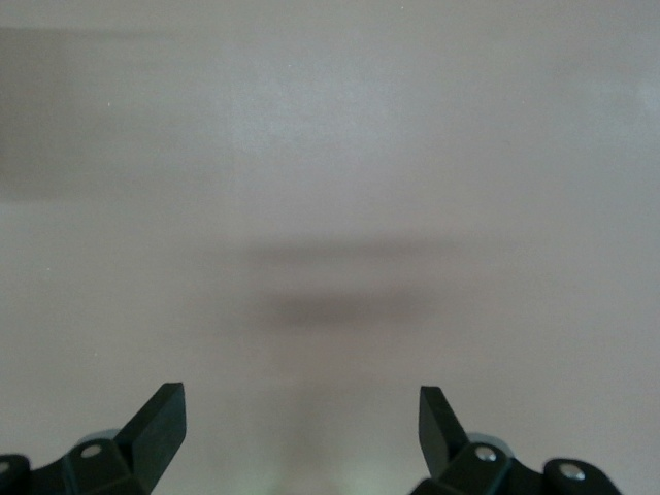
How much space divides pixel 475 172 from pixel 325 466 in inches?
19.67

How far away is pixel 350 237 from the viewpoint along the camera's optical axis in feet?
1.834

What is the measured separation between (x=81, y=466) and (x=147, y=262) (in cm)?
50.5

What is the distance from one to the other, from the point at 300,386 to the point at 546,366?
0.372 m

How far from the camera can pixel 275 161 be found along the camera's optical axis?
53.8 centimetres

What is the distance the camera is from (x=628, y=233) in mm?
563

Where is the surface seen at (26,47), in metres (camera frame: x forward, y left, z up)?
(0.507, 0.392, 0.258)

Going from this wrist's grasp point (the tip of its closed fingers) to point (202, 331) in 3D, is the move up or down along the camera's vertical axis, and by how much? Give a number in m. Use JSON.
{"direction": "down", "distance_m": 0.061}

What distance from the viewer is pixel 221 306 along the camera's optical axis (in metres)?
0.574

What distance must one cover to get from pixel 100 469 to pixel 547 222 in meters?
0.592

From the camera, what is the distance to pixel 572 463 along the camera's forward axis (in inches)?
3.87

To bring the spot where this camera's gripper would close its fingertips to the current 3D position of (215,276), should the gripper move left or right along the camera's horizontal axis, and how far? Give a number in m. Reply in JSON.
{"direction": "left", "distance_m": 0.156}

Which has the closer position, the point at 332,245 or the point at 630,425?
the point at 332,245

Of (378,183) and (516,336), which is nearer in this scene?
(378,183)

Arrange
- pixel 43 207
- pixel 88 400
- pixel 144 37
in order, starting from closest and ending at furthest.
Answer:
pixel 144 37 → pixel 43 207 → pixel 88 400

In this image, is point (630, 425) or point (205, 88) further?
point (630, 425)

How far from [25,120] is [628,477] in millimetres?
1040

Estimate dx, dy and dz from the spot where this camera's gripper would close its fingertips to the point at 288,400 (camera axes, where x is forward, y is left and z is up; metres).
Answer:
(0.439, 0.056, -0.170)

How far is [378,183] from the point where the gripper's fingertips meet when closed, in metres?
0.417

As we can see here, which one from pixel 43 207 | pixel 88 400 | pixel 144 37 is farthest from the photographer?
pixel 88 400

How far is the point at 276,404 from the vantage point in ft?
1.980

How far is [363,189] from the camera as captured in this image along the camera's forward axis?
0.547 meters

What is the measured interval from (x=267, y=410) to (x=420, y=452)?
24.7cm

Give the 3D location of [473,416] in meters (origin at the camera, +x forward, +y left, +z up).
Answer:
(0.612, -0.218, -0.258)

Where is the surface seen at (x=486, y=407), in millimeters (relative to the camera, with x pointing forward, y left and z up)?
(610, -236, -244)

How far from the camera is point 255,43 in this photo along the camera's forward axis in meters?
0.510

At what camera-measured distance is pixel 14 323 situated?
0.575 meters
